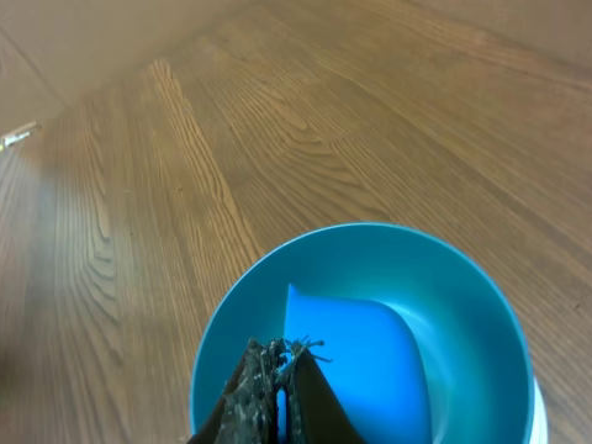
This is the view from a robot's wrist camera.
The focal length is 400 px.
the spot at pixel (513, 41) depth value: 468 mm
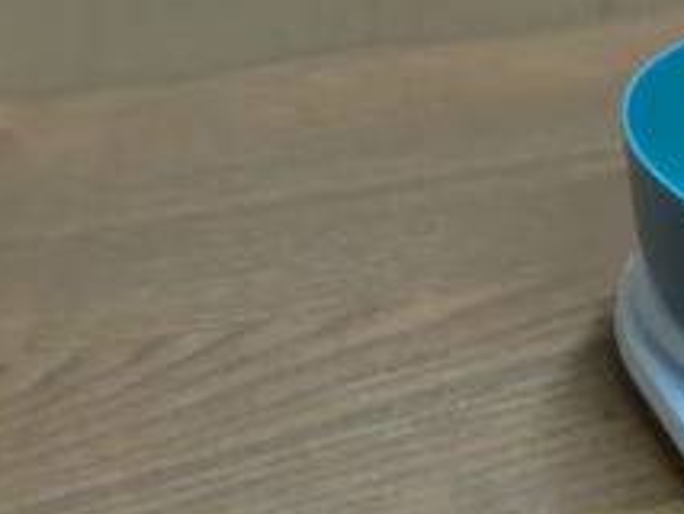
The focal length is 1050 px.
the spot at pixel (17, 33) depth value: 578 mm
